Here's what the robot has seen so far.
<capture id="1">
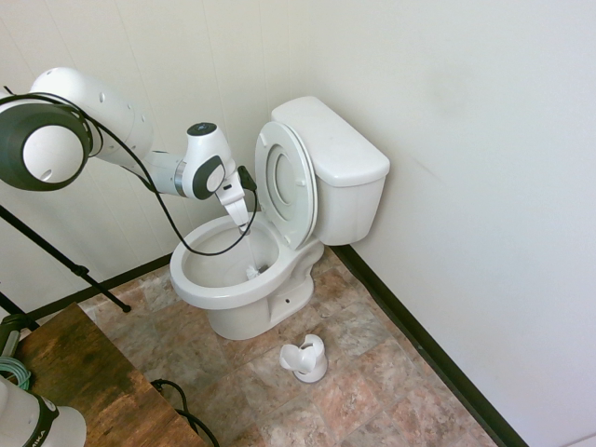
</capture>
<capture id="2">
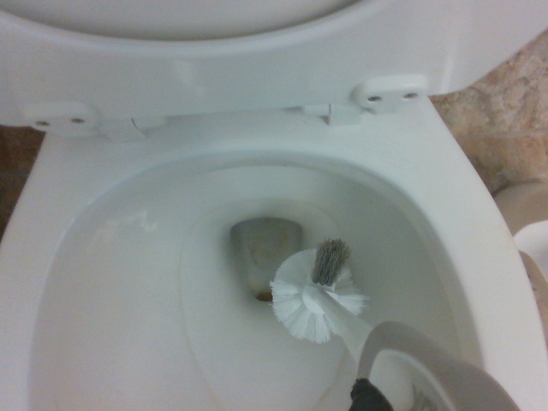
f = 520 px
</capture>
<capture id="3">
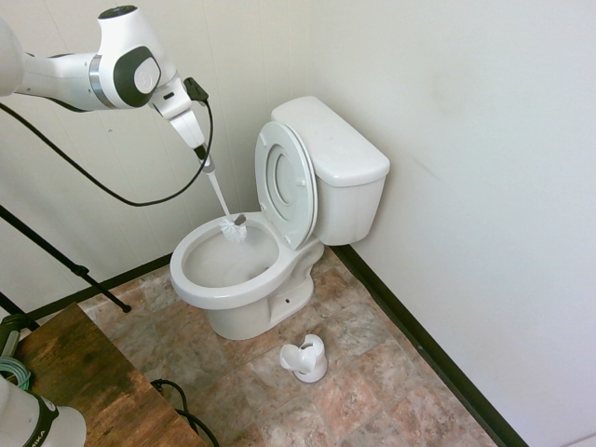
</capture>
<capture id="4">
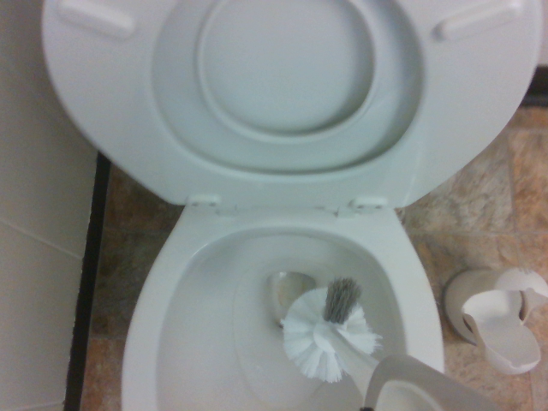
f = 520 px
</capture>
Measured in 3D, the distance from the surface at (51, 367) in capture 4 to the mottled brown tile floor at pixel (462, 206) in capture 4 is 77.5 cm.
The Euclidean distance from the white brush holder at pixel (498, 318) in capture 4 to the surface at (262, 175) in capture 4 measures 52.5 cm.
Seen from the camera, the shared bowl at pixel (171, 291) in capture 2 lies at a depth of 47.9 cm.
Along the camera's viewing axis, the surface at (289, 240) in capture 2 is 60.6 cm out.
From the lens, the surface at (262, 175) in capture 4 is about 52.8 cm away.
